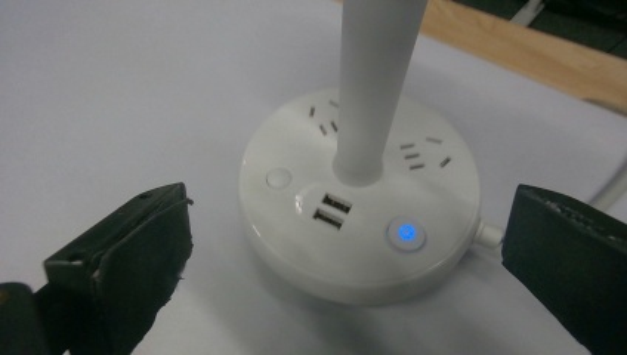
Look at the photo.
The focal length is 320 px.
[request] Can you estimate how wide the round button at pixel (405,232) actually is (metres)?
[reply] My estimate is 0.015 m.
